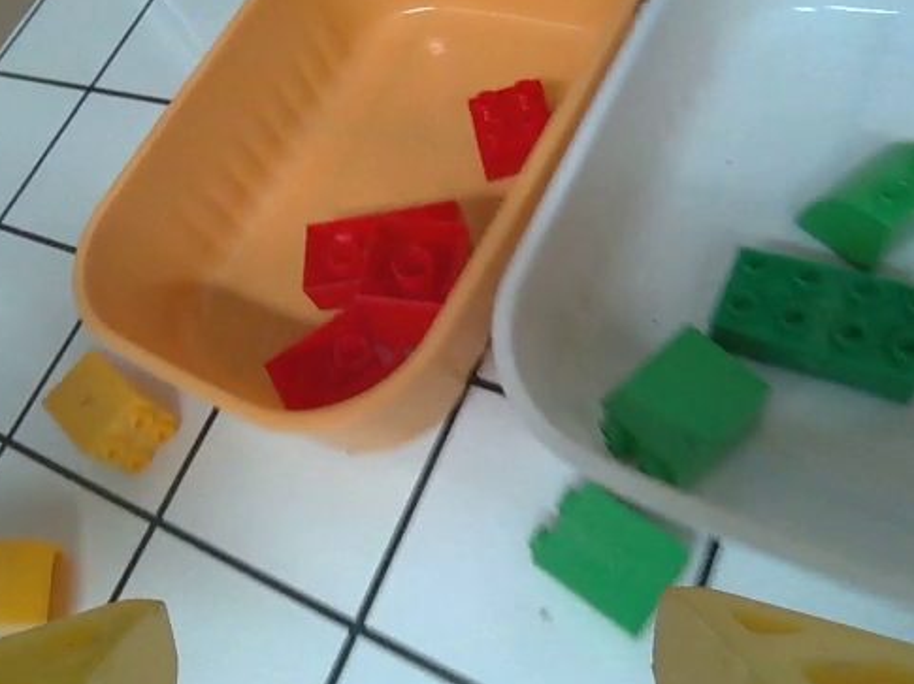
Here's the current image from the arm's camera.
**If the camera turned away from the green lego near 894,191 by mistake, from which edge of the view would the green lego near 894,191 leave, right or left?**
right

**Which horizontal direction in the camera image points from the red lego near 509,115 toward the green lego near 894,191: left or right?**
right

